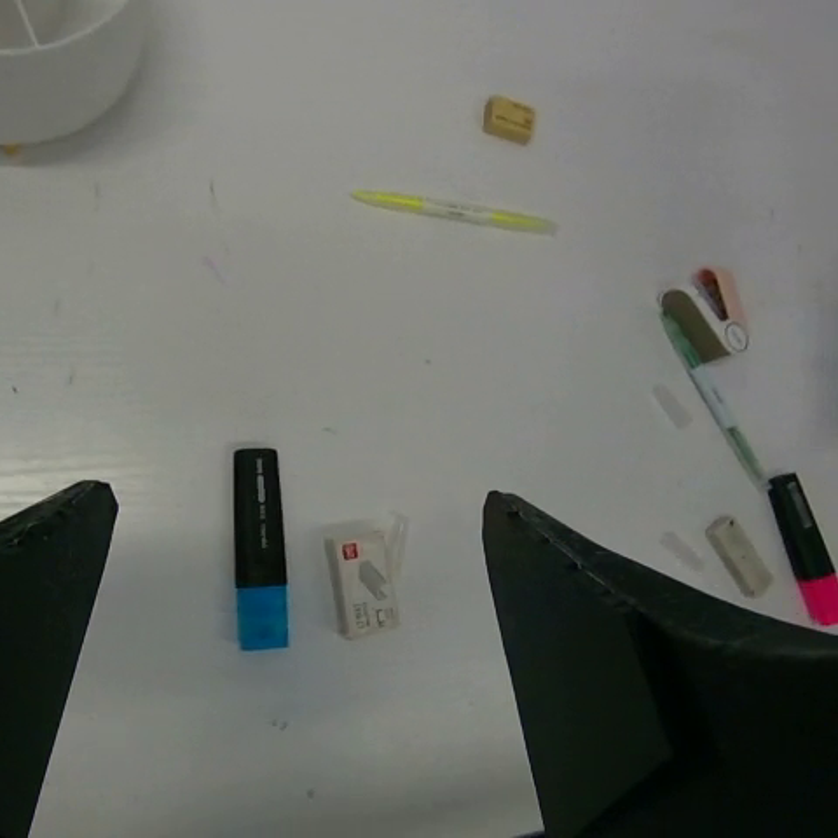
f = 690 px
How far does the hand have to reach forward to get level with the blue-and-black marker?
roughly 3.4 inches
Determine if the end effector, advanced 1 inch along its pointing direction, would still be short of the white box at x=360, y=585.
yep
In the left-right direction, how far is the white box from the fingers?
1.0 inches right
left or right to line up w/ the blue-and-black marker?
left
